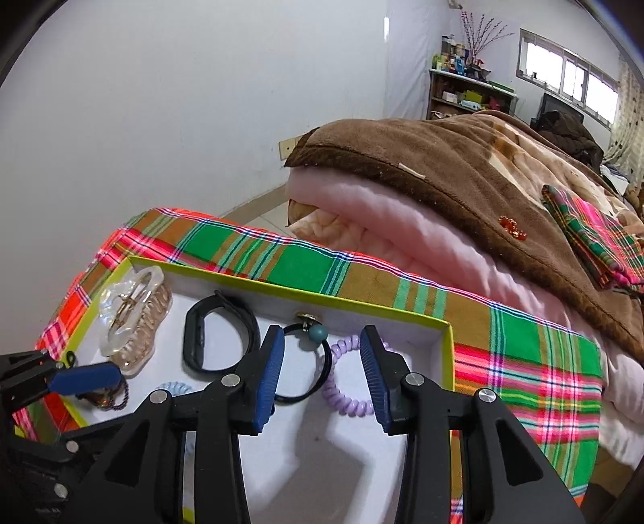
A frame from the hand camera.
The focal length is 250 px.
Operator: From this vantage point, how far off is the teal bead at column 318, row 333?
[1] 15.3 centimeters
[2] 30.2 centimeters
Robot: 1
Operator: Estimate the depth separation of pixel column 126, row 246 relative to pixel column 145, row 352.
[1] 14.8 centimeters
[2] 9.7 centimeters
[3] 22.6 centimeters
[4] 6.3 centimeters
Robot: 2
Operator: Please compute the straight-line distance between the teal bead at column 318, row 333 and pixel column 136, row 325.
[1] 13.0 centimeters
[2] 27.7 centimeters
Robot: 1
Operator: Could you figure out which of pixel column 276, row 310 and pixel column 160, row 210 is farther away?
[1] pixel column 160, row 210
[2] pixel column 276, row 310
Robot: 1
